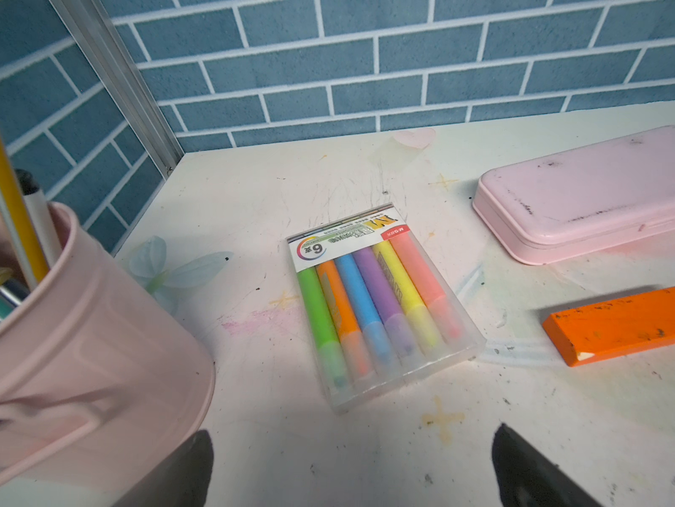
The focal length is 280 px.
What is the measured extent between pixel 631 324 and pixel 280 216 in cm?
27.9

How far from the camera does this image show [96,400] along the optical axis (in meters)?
0.115

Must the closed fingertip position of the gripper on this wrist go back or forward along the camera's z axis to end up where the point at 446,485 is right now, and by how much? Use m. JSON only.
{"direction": "forward", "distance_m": 0.042}

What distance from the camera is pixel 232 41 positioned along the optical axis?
364 millimetres

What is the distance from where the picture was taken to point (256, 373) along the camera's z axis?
189 mm

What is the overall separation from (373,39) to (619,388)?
1.256ft

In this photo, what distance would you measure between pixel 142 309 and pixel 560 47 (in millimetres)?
476

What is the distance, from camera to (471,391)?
0.160 m

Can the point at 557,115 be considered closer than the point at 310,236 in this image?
No

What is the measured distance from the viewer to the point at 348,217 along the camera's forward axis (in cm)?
24.9

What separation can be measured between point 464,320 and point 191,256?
24.3 centimetres

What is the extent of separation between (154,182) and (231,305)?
0.313 meters

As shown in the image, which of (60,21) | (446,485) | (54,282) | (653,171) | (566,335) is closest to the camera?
(54,282)

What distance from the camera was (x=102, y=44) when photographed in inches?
13.98

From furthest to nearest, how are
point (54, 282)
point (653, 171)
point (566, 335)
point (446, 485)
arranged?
1. point (653, 171)
2. point (566, 335)
3. point (446, 485)
4. point (54, 282)

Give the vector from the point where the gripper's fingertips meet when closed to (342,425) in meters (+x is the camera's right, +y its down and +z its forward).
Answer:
(-0.002, 0.038, 0.068)

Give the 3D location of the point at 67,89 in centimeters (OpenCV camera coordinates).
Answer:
(-28.9, -16.5, 33.2)

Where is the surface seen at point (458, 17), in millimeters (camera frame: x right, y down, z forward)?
(136, -245, 324)

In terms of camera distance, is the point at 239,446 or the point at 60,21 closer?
the point at 239,446

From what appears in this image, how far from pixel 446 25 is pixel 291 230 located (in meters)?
0.284

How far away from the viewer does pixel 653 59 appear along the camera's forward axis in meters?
0.330

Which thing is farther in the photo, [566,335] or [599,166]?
[599,166]

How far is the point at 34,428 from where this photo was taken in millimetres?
102

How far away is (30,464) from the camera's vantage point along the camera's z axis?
106 mm

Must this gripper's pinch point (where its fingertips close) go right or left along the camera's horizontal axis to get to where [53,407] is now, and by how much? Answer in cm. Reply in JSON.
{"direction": "left", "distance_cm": 10.6}

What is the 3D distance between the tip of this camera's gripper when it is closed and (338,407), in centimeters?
7.1

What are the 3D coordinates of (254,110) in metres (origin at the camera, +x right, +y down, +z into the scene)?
(-0.116, -0.186, 0.416)
